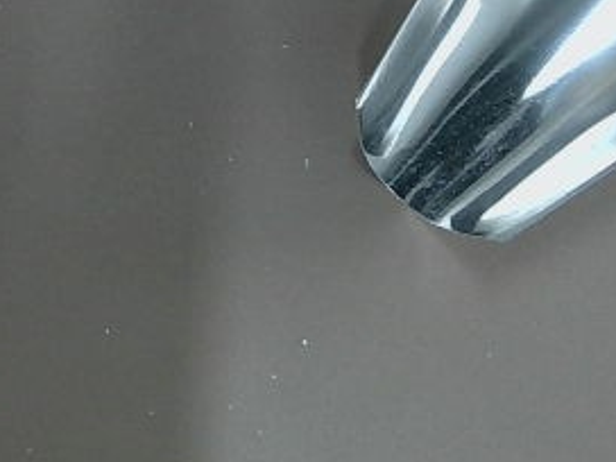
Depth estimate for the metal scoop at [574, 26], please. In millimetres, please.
About 348 millimetres.
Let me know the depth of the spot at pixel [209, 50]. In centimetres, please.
It's about 37.3 centimetres away.
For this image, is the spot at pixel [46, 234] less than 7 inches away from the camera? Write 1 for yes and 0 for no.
0
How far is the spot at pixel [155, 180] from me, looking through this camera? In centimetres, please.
The camera is 37.5 centimetres from the spot at pixel [155, 180].
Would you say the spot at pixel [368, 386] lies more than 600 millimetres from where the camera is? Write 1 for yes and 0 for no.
0
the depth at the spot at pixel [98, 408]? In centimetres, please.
The camera is 37.9 centimetres from the spot at pixel [98, 408].
